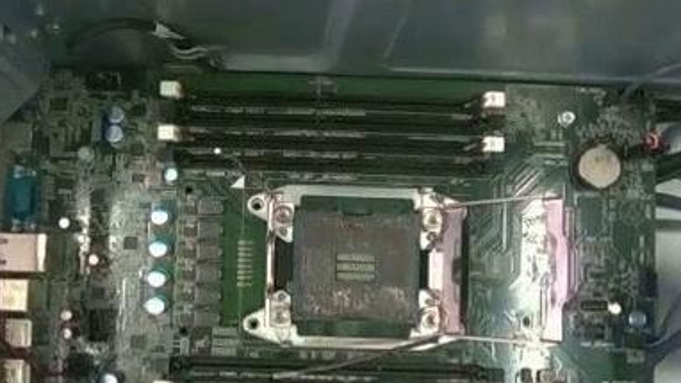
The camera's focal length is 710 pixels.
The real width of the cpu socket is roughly 8.7 centimeters.
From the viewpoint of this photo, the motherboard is 33.1 centimeters away.
